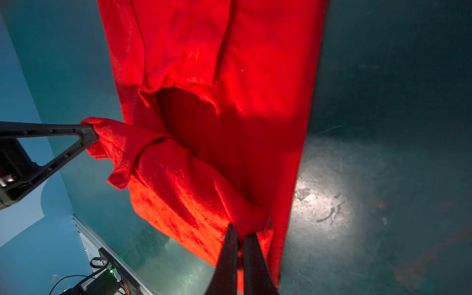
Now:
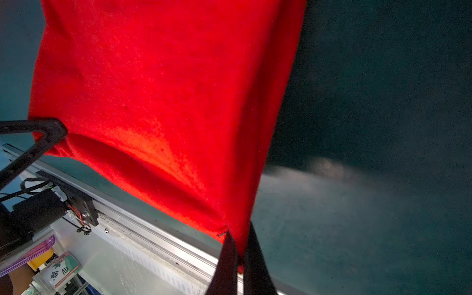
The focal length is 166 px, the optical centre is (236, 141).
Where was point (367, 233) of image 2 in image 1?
out of view
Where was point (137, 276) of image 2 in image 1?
out of view
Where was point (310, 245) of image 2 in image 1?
out of view
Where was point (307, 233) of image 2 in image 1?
out of view
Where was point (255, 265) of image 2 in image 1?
on the gripper
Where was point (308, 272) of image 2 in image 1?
out of view
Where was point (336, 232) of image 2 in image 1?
out of view
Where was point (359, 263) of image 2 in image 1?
out of view
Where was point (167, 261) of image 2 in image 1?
out of view
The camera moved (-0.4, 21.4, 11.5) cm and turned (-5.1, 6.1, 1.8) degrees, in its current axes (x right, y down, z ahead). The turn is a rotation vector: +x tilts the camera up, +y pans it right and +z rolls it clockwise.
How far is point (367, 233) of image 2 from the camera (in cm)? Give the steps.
Match in image 1: out of view, so can't triangulate
Estimated depth ≈ 11.4 cm
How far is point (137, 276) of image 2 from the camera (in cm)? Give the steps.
Match in image 1: out of view, so can't triangulate
Estimated depth ≈ 34.7 cm
